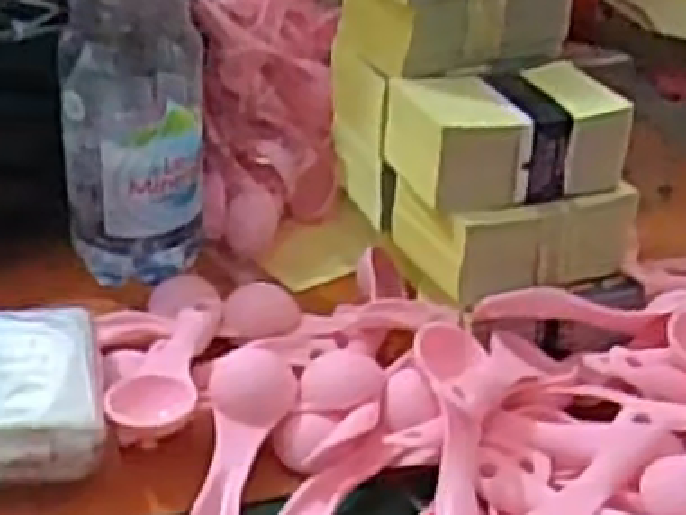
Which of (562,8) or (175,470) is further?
(562,8)

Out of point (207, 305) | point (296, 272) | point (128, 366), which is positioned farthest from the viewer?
point (296, 272)

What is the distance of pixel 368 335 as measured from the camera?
57.2 centimetres

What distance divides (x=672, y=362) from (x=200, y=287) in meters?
0.219

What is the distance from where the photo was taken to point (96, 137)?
55.5 cm

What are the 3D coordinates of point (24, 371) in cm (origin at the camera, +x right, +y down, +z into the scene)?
(-12.9, 4.6, 48.8)

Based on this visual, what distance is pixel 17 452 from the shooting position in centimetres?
46.1

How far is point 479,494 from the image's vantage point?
473 mm

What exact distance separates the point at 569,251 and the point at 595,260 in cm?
1.5

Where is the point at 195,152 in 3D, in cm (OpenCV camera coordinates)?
(-6.9, -4.9, 57.4)

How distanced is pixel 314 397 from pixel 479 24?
194 mm

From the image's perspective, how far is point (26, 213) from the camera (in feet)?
2.179

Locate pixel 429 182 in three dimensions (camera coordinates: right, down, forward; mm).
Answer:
(37, -32, 542)

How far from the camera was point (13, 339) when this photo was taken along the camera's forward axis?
50.1 cm

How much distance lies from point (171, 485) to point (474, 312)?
0.154 m

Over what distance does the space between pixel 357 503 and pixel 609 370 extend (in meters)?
0.124

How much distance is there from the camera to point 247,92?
661 millimetres

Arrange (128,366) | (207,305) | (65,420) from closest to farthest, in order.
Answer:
1. (65,420)
2. (128,366)
3. (207,305)

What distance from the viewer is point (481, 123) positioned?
52.9 cm

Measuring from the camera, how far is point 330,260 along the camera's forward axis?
25.52 inches

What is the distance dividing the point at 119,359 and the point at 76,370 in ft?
0.118

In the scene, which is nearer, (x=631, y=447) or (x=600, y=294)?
(x=631, y=447)

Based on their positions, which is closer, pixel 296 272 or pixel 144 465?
pixel 144 465
